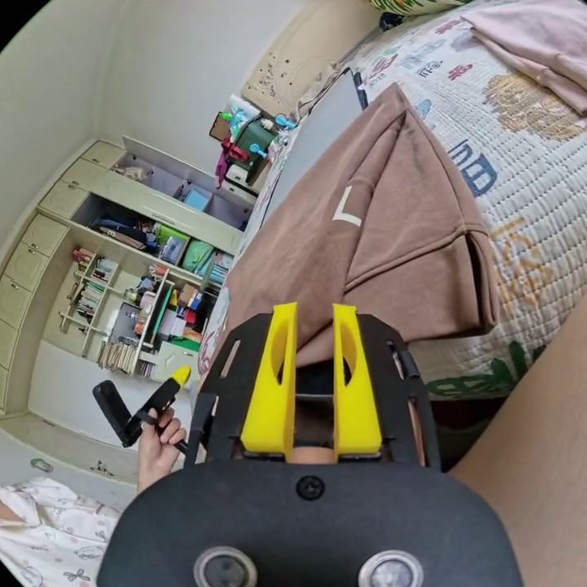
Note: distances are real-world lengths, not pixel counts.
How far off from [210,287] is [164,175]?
2281 millimetres

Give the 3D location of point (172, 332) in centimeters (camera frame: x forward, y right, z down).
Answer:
(305.1, -178.0, 53.9)

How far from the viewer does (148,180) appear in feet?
10.725

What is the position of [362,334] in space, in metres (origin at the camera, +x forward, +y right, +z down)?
(0.093, 0.030, 0.017)

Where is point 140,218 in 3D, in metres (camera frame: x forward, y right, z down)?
(3.038, -2.402, -1.200)

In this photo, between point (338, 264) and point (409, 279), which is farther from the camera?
point (338, 264)

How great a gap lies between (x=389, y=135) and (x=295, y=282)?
0.292 metres

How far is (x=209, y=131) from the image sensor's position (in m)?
2.759

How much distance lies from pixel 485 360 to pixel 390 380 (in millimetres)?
202

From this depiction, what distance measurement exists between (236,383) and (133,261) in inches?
149.82

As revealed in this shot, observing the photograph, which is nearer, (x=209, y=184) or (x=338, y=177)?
(x=338, y=177)

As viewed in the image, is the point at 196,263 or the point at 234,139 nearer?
the point at 234,139

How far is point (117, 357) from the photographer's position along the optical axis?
231.6 cm

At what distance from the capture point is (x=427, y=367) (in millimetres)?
234

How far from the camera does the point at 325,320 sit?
25.8 centimetres

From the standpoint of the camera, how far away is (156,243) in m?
3.075

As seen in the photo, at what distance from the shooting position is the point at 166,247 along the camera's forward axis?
3094mm

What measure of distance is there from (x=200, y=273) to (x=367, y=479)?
11.934 feet

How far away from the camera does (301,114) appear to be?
190.8 centimetres

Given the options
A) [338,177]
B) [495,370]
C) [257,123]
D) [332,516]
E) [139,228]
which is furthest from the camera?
[139,228]

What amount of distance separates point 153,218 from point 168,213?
24.5 centimetres

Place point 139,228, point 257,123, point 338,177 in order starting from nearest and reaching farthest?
1. point 338,177
2. point 257,123
3. point 139,228

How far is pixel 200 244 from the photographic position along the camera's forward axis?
3.394 meters
